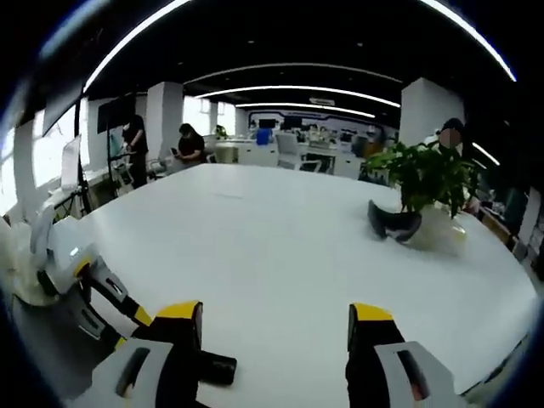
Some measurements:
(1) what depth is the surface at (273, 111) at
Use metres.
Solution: 4.735
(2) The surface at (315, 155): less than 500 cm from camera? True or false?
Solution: True
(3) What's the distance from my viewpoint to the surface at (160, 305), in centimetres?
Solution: 22.0
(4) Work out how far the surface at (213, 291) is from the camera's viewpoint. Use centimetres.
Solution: 26.7
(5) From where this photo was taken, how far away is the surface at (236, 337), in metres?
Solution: 0.197
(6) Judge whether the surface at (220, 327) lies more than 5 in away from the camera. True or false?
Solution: True
